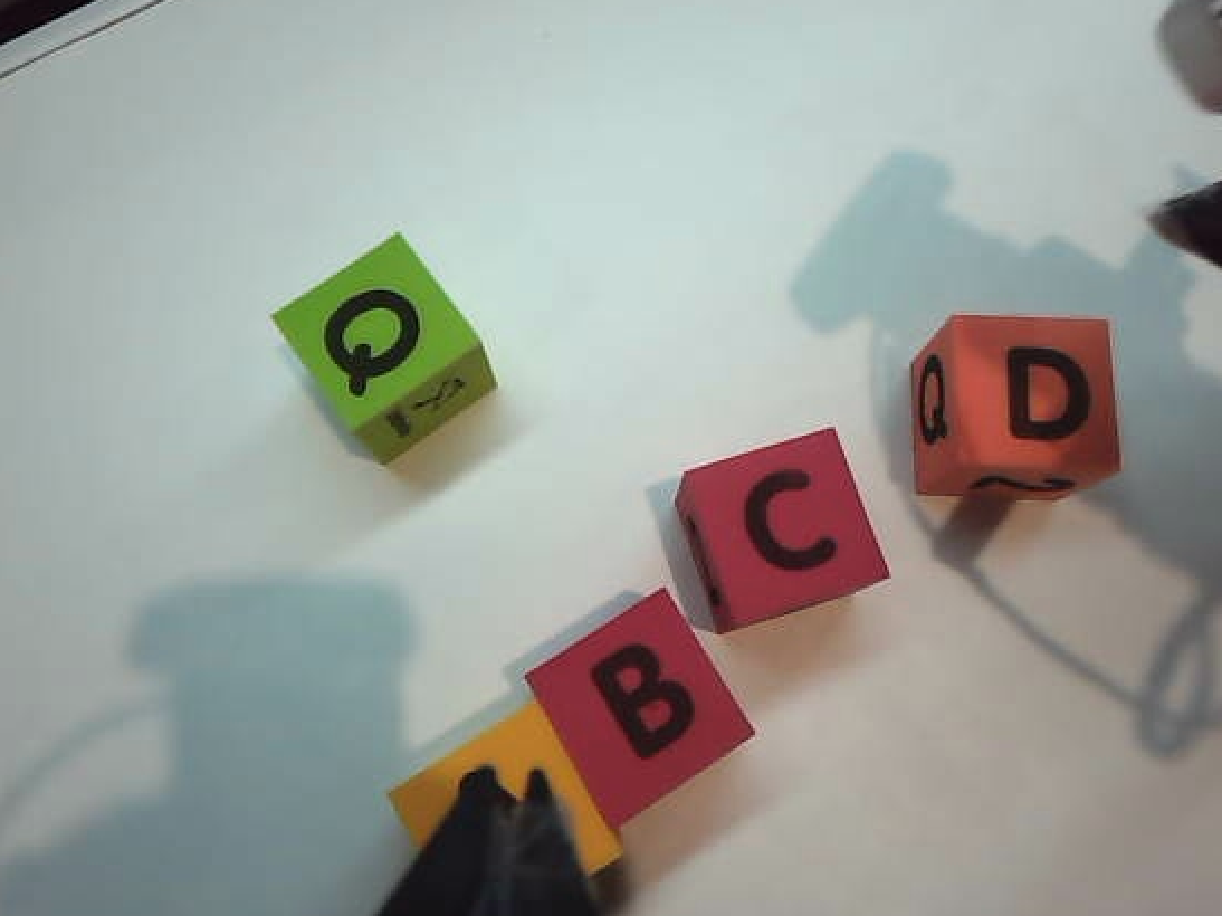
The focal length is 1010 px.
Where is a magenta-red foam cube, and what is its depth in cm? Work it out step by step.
Position in the image: (783, 544)
Endpoints: (754, 451), (804, 606)
Span in the image = √((804 - 754)² + (606 - 451)²) = 163 px
Real span ≈ 5.0 cm
Distance from the camera = focal length · real span / span in the image = 1010 · 5.0 / 163 = 31.0 cm
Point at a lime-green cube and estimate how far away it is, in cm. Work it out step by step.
Position in the image: (396, 360)
Endpoints: (338, 272), (441, 424)
Span in the image = √((441 - 338)² + (424 - 272)²) = 184 px
Real span ≈ 6.5 cm
Distance from the camera = focal length · real span / span in the image = 1010 · 6.5 / 184 = 35.7 cm
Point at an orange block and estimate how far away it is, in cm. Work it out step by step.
Position in the image: (1013, 394)
Endpoints: (912, 406), (1113, 406)
Span in the image = 1113 - 912 = 201 px
Real span ≈ 6.5 cm
Distance from the camera = focal length · real span / span in the image = 1010 · 6.5 / 201 = 32.7 cm
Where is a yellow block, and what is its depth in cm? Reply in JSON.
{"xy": [521, 745], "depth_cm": 29.9}
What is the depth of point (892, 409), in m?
0.38
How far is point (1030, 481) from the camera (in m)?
0.34
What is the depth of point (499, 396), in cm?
38.2
